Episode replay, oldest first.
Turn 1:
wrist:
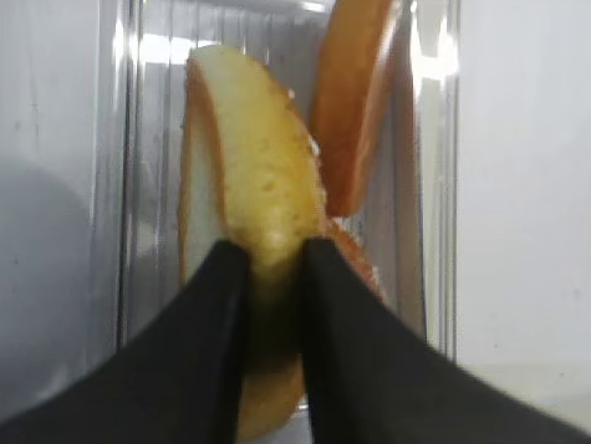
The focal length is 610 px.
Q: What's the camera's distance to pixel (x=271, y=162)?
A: 11.4 centimetres
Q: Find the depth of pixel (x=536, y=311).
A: 33.8 centimetres
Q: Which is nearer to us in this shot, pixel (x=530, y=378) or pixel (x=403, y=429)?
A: pixel (x=403, y=429)
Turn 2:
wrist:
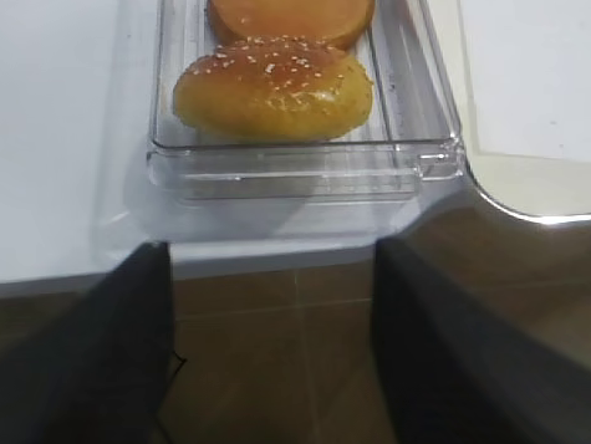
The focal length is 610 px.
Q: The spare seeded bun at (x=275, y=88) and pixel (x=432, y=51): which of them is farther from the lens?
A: pixel (x=432, y=51)
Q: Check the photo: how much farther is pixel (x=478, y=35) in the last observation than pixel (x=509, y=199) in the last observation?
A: 5.3 centimetres
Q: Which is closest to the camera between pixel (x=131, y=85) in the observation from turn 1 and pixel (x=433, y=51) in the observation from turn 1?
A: pixel (x=131, y=85) in the observation from turn 1
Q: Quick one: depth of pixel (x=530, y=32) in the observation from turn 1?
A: 32.8 centimetres
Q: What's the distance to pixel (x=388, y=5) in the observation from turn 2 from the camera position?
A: 35.9 centimetres
